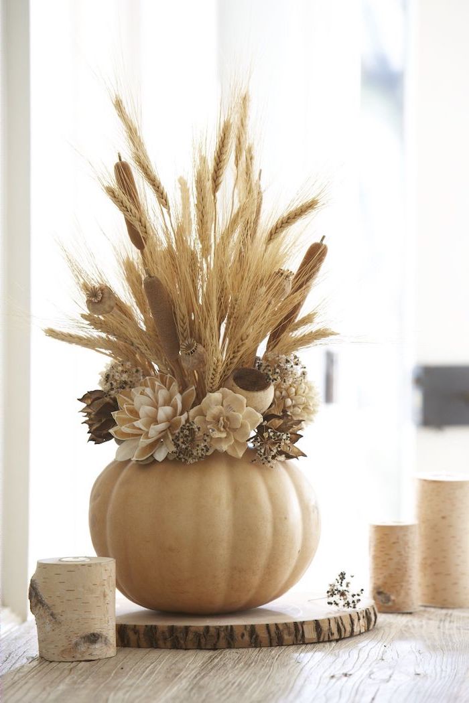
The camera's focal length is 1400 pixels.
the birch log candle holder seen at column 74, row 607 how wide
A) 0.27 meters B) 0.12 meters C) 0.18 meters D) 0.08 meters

D) 0.08 meters

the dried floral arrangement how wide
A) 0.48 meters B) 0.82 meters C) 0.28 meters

C) 0.28 meters

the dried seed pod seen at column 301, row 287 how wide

0.02 meters

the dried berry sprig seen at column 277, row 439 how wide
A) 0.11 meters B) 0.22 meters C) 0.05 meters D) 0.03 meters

C) 0.05 meters

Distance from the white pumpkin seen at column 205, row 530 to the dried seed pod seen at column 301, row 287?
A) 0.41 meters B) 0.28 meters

B) 0.28 meters

